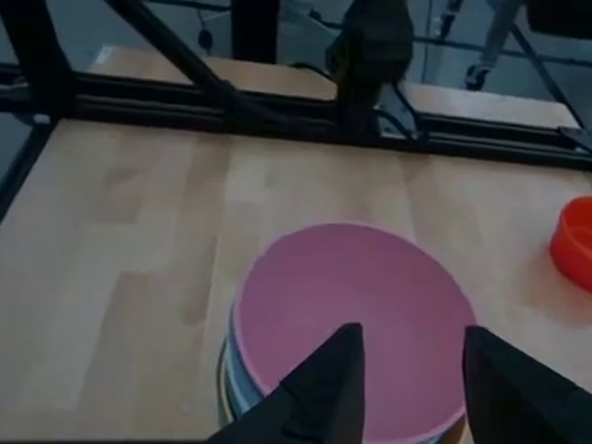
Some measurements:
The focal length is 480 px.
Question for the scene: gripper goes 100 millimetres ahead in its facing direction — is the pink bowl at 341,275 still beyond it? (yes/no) yes
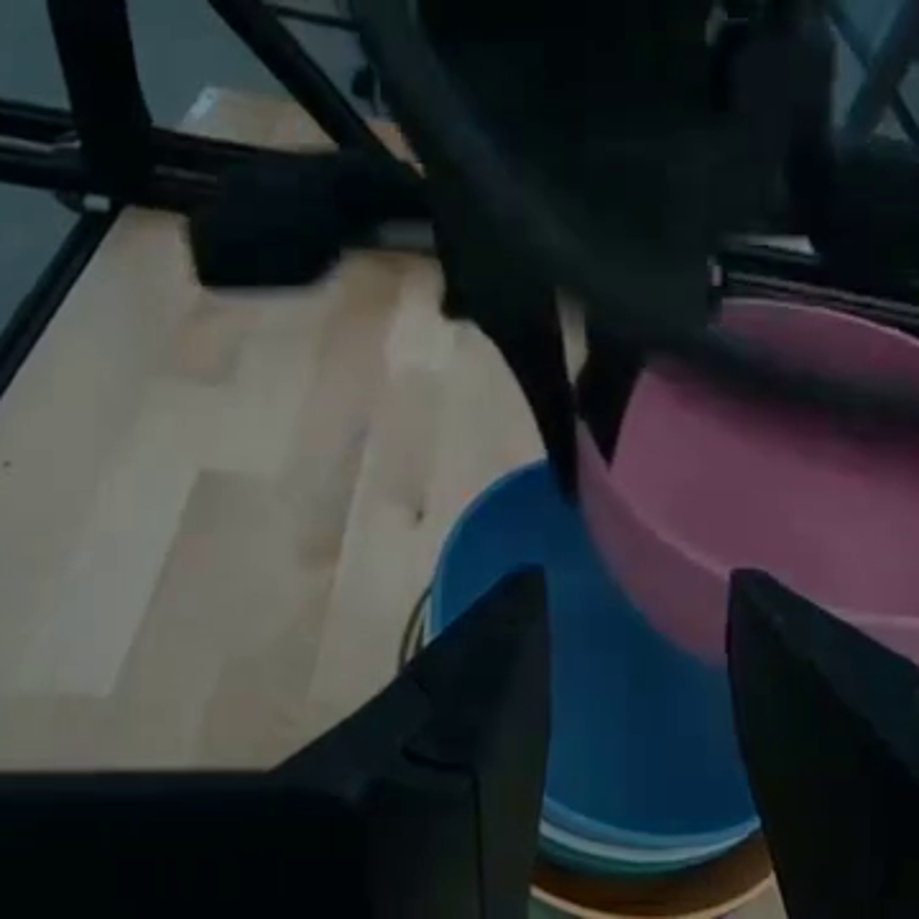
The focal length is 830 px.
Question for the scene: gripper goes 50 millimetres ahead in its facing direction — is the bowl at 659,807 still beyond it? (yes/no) yes
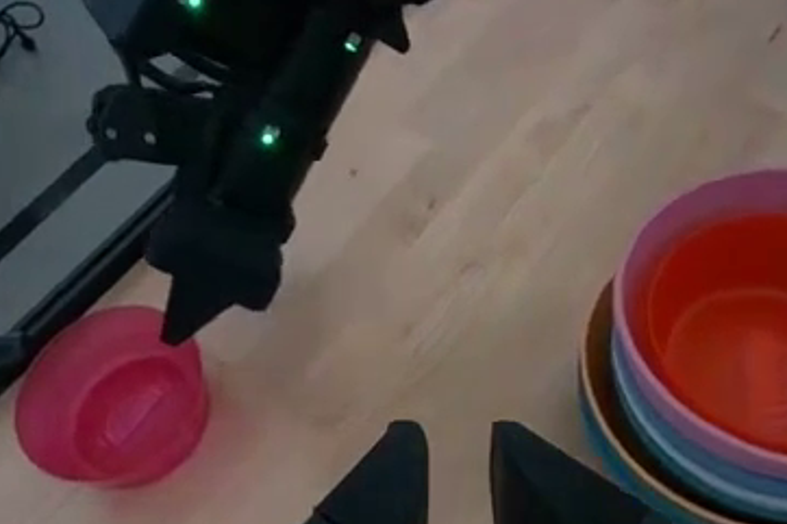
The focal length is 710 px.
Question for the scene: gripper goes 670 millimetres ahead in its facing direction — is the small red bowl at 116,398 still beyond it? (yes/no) no
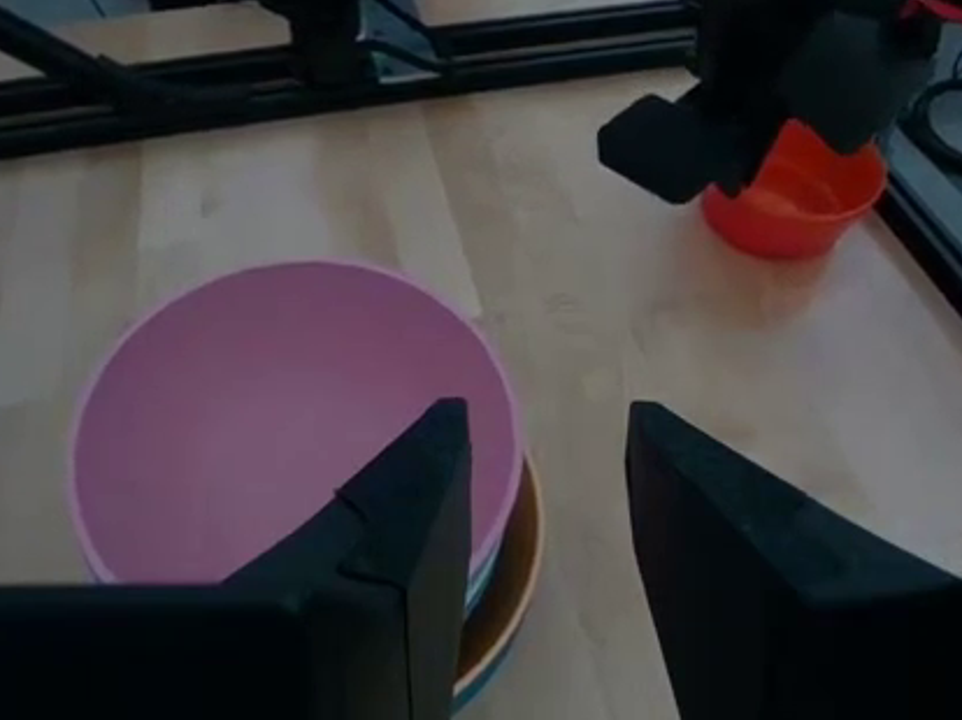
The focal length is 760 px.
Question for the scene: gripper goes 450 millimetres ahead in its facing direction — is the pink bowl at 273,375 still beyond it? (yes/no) no
